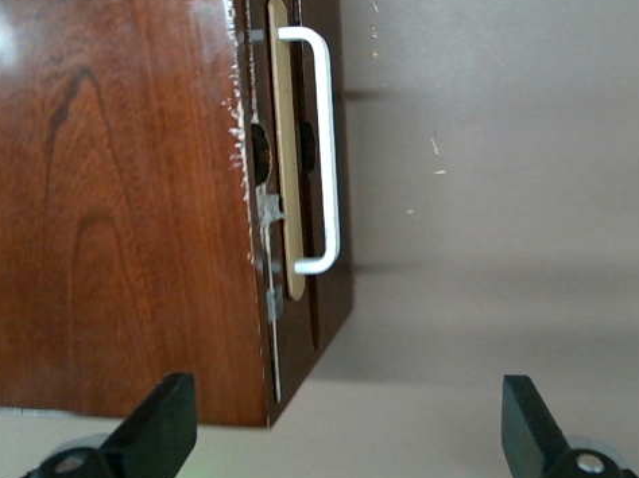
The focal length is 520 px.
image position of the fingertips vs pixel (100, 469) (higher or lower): Higher
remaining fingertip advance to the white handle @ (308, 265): 7in
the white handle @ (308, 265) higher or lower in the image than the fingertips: Higher
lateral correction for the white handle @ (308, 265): Left
